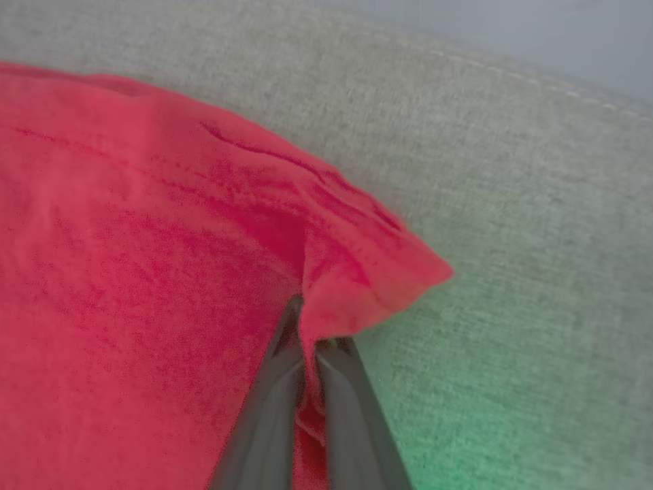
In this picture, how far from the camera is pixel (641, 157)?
12.1 centimeters.
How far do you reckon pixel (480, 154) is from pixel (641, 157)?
5.4 centimeters.
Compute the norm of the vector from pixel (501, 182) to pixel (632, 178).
4.5 centimeters.
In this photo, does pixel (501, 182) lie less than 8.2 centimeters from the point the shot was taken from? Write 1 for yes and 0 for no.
0
